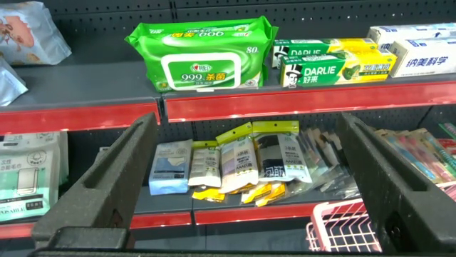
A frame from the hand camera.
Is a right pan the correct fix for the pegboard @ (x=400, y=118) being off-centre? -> yes
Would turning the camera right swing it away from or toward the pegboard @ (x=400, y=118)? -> toward
